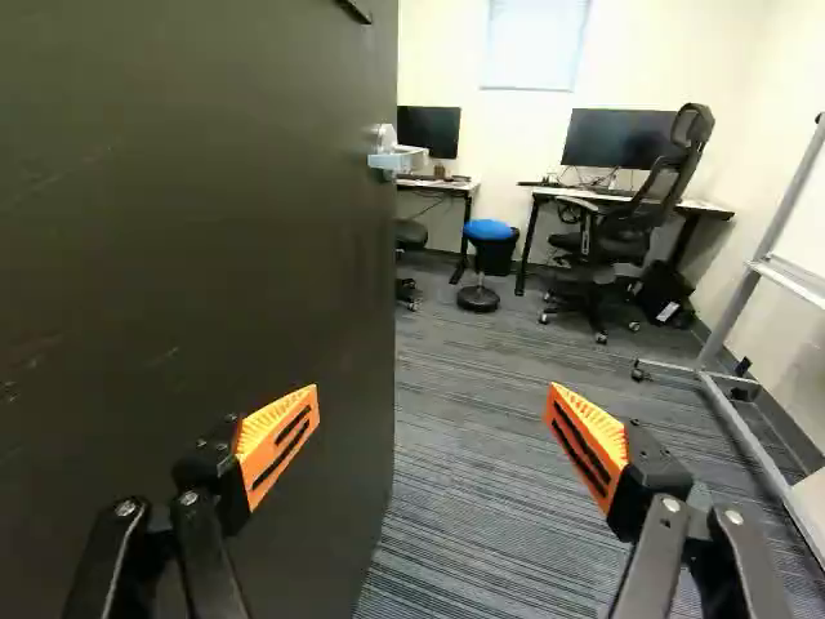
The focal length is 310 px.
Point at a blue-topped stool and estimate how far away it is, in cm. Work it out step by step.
Location: (494, 239)
Endpoints: (472, 309), (494, 219)
Size in the image = √((494 − 472)² + (309 − 219)²) = 93 px
Actual size ≈ 60.9 cm
Distance from the camera = focal length × actual size ÷ size in the image = 310 × 60.9 ÷ 93 = 203.0 cm
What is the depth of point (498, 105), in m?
2.360
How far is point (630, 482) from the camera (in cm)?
11.0
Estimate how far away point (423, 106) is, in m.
2.342
